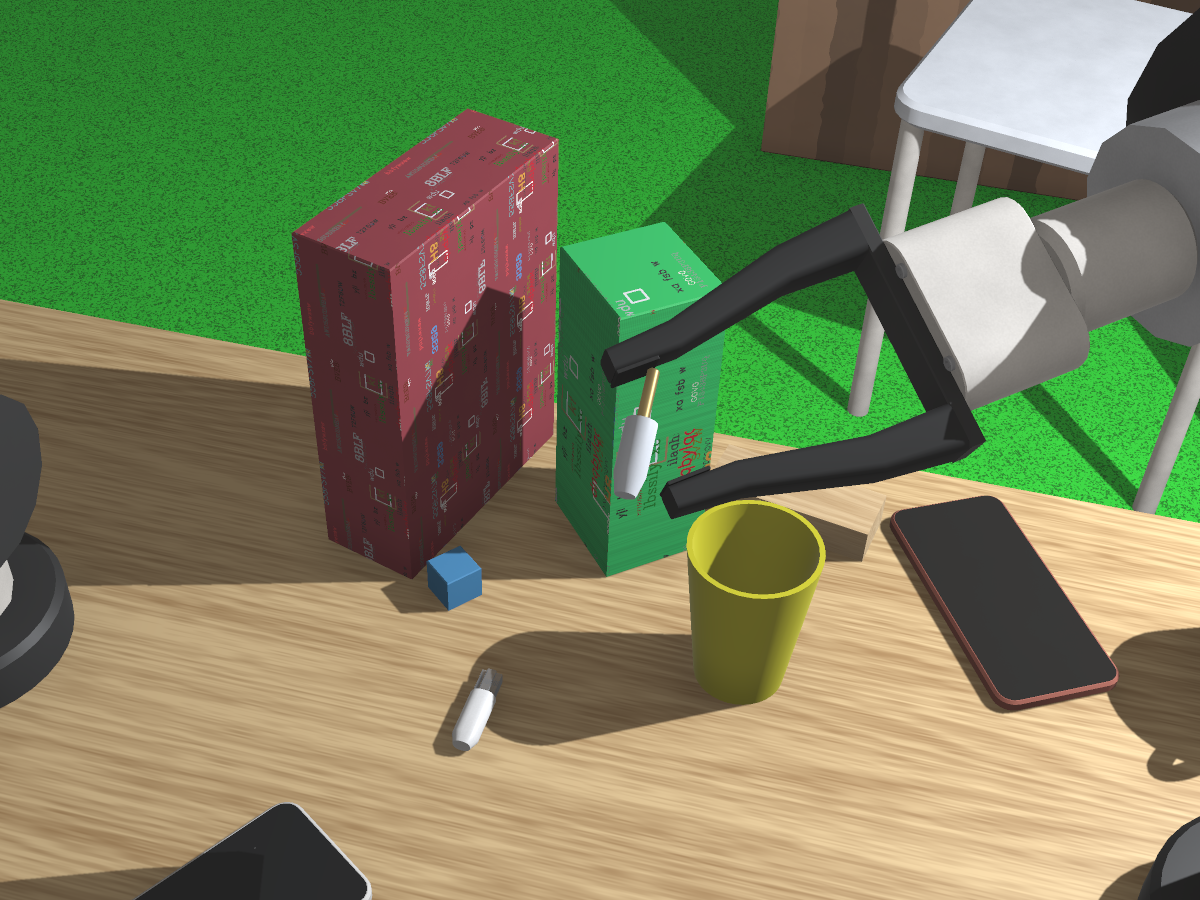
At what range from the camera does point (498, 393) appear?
89.4 centimetres

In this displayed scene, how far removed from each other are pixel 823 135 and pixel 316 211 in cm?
82.7

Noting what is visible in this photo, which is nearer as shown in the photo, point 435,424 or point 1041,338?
point 1041,338

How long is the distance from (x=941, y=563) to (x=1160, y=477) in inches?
40.25

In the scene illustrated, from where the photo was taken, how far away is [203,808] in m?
0.761

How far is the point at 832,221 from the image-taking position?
48.3 cm

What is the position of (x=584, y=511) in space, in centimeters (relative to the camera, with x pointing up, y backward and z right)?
(-3.7, -89.5, -0.9)

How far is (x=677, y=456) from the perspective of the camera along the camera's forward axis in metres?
0.852

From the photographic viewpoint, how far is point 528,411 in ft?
3.085

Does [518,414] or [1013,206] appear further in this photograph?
[518,414]

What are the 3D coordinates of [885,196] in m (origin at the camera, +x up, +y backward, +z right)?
(0.407, -2.393, 0.458)

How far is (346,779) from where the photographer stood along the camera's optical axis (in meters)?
0.777

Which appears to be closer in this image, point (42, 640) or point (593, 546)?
point (42, 640)

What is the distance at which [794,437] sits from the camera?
193.9cm

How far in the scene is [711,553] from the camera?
81.3 cm

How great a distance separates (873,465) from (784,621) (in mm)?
323

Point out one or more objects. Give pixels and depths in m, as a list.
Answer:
- plug (636, 443): 0.454 m

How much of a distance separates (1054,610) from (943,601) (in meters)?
0.065
